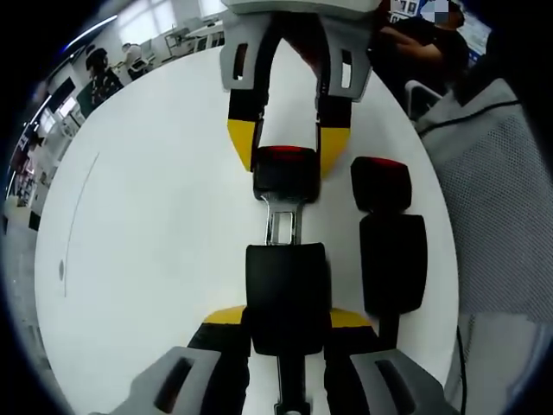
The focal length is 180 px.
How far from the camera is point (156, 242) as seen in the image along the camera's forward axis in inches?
5.60

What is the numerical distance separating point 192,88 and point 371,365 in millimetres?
392

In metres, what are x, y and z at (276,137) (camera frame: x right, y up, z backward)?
(-0.008, 0.085, -0.176)

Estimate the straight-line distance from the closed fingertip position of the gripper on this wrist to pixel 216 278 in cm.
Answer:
6.1

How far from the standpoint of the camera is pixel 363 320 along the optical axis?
0.083m

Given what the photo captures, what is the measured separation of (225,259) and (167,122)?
22.5 centimetres

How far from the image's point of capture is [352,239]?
0.459 feet

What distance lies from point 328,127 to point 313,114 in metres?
0.097

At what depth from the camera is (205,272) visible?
0.134 m

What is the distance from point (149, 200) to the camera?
158 millimetres

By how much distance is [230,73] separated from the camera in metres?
0.087

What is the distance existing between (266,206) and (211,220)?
0.049 meters

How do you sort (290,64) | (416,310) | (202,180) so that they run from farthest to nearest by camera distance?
(290,64)
(202,180)
(416,310)

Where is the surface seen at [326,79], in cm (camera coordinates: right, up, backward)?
(2.7, 9.1, -9.2)

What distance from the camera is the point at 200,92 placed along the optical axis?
0.222 metres

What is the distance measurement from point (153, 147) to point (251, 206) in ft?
0.570

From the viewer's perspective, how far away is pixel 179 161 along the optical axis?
0.172 metres

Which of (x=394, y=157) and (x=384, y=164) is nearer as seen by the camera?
(x=384, y=164)

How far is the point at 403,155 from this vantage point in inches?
6.65

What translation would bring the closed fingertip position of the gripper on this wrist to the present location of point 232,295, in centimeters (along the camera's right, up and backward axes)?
(-4.3, 0.1, -1.2)

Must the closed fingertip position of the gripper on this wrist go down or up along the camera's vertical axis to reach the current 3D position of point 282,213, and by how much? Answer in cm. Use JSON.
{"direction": "up", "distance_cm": 6.3}

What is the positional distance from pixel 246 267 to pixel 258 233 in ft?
0.141

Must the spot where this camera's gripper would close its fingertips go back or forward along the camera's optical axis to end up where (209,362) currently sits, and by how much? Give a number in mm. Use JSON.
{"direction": "back", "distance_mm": 66}

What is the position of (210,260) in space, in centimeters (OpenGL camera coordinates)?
(-6.0, -3.3, -13.7)

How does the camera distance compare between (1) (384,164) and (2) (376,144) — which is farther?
(2) (376,144)

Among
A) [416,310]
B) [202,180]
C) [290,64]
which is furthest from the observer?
[290,64]

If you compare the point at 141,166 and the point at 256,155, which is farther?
the point at 141,166
